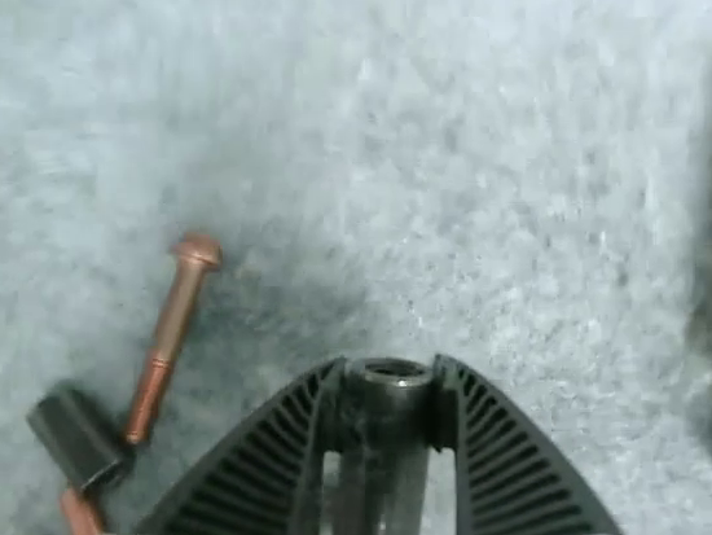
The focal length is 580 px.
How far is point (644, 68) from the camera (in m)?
0.232
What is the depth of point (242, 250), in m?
0.216
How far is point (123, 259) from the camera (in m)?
0.219
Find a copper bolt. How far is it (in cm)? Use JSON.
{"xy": [197, 253], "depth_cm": 20.5}
